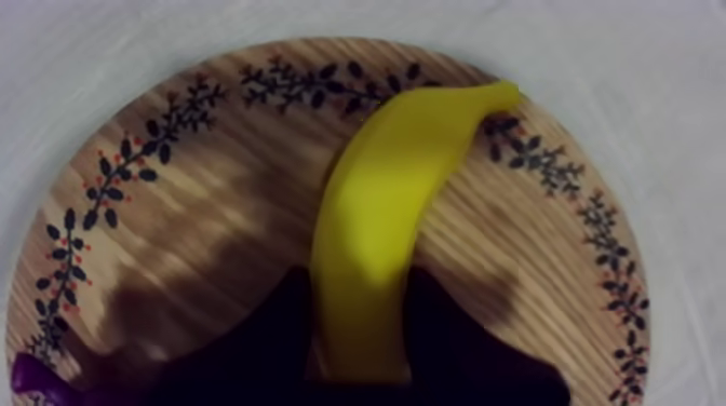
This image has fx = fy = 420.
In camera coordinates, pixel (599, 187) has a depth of 0.170 metres.
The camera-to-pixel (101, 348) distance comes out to 0.135 metres.
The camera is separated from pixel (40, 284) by 0.128 metres.
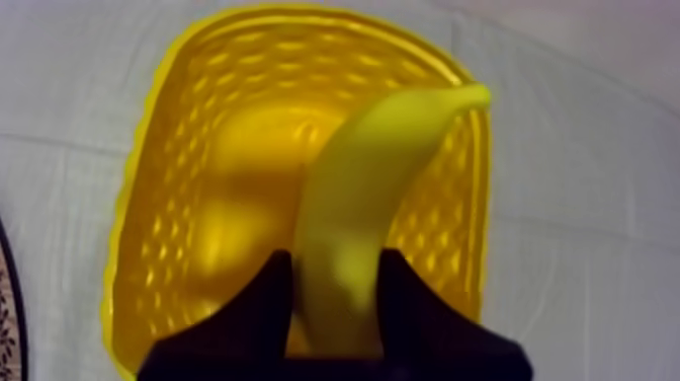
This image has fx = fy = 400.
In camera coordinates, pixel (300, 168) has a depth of 0.285 metres.
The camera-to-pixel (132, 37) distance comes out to 0.279 metres.
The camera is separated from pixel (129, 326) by 0.156 metres.
